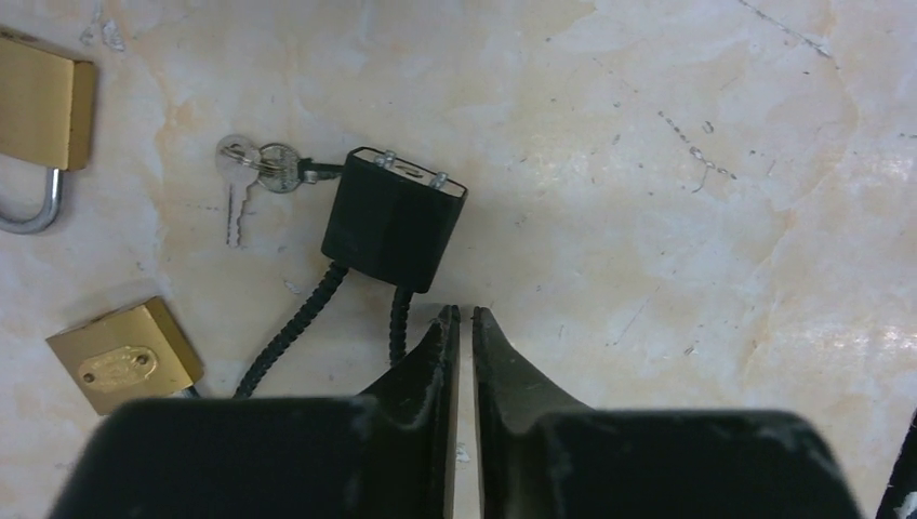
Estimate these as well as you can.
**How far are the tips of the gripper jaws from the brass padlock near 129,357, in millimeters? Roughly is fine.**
108 mm

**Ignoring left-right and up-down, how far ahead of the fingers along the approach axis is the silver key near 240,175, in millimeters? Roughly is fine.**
27 mm

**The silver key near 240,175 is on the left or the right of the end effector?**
left

